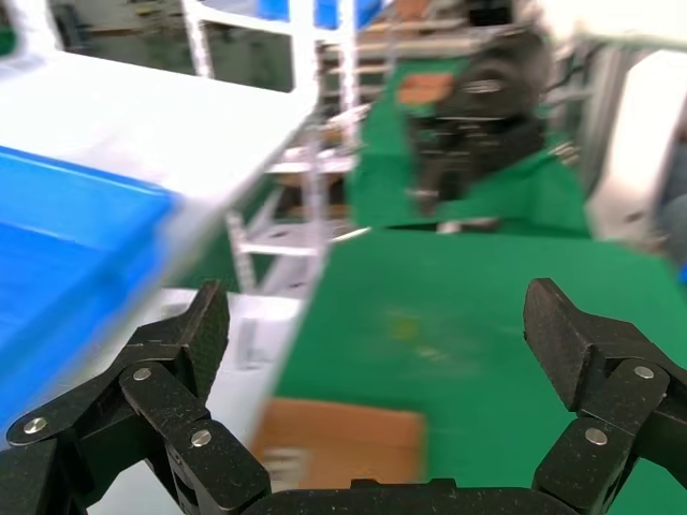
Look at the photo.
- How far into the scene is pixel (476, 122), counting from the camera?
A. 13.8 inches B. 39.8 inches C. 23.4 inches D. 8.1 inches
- A
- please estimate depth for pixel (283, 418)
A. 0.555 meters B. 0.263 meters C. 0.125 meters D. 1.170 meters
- A
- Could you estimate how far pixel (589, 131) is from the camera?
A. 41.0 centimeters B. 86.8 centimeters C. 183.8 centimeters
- C
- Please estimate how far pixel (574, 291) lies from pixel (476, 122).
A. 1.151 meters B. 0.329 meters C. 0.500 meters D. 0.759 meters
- C
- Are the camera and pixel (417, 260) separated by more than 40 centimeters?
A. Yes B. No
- A
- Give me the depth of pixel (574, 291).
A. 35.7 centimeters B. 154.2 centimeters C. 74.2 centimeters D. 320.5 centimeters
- C
